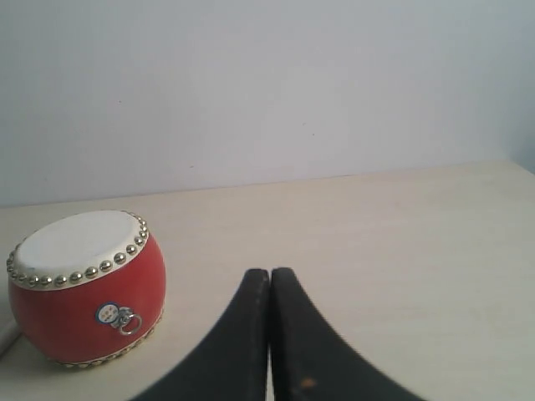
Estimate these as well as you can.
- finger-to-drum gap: 269 millimeters
